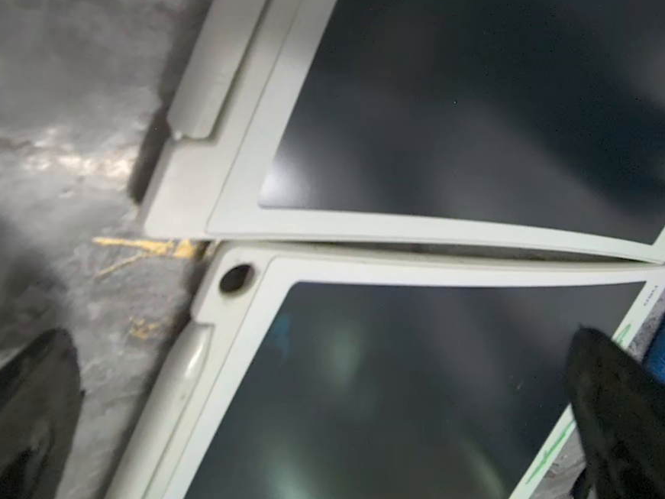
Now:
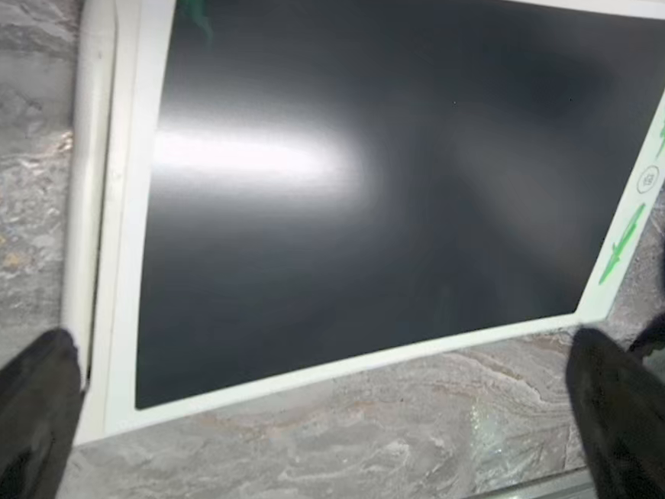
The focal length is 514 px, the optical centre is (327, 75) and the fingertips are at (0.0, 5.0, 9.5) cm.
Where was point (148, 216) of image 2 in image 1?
[206, 457]
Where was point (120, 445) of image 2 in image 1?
out of view
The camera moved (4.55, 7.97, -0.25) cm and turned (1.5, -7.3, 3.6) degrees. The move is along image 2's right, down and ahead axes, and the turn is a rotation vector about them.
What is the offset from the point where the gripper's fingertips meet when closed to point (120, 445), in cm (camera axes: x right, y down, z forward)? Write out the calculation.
In image 1: out of view, so can't triangulate
Estimated depth ~ 17.6 cm
Right of the camera ~ -7.1 cm
Down from the camera ~ 11.9 cm
From the fingertips = (right, down, depth) - fingertips = (-7.1, 11.9, 17.6) - (0.0, 5.0, 9.5) = (-7.1, 6.9, 8.1) cm
If I closed now, would that point be between the fingertips? no
